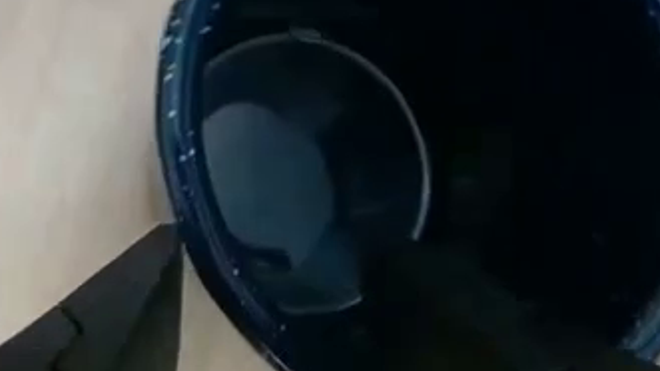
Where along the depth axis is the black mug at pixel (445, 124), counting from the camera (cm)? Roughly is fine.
17 cm.
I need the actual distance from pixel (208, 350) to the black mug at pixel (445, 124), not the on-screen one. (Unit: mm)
87 mm.
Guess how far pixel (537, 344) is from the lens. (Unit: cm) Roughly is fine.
7 cm.
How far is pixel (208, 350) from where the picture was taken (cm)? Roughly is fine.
18 cm.
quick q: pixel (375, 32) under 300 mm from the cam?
Yes.
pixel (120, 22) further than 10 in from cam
No.
